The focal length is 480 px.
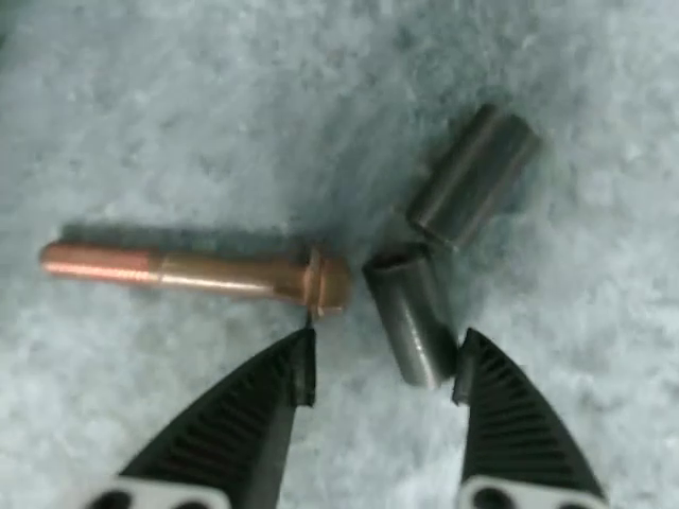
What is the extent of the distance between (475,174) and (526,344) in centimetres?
5.4

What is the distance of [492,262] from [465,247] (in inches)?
0.69

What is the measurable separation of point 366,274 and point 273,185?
0.108 feet

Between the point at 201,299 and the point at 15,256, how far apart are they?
46 mm

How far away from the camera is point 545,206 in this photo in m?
0.129

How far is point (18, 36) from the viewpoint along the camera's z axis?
0.109 meters

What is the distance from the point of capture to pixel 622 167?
5.08 inches

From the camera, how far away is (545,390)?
14.0cm

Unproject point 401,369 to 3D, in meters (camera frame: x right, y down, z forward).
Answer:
(0.013, 0.031, 0.127)

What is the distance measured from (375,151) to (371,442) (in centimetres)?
8.2

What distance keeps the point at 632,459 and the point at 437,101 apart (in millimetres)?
124

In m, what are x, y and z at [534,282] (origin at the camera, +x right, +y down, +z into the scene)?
(0.051, 0.008, 0.133)

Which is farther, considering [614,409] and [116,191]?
[614,409]

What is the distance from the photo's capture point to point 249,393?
9.9cm

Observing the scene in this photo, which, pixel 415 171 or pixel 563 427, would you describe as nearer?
pixel 563 427

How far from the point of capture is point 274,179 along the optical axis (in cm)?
12.2

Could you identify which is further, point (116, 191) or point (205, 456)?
point (116, 191)

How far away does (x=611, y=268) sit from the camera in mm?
135

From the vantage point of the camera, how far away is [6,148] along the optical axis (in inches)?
4.50

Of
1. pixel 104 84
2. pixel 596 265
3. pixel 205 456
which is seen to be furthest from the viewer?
pixel 596 265

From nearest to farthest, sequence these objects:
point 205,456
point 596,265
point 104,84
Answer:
1. point 205,456
2. point 104,84
3. point 596,265

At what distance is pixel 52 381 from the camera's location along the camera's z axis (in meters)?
0.127

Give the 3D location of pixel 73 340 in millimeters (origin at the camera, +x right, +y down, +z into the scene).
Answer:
(-73, 22, 125)
